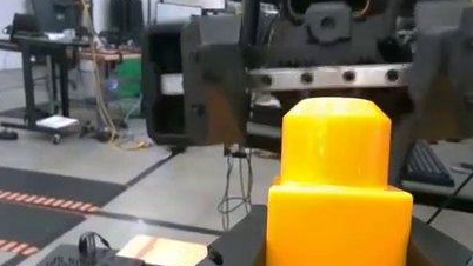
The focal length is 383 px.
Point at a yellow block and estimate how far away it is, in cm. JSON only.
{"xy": [336, 232], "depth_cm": 7.8}
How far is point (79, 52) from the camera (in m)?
3.94
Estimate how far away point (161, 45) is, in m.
0.19
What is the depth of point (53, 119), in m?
3.77
